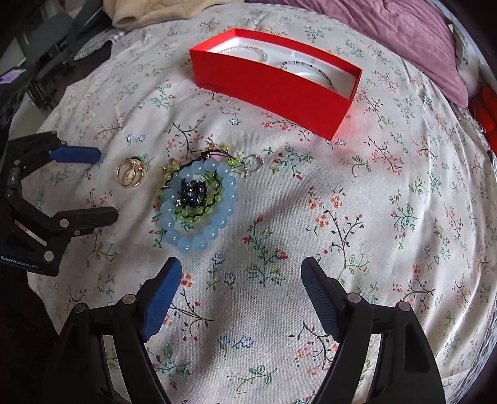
Does the dark charm seen at [194, 191] surpass 1 cm in width? Return a boolean.
true
Give the depth of the red box seen at [314, 107] relative to the camera. Report lengths in centimeters.
15.0
depth from camera for the dark charm seen at [194, 191]
Report lengths in centimeters.
14.4
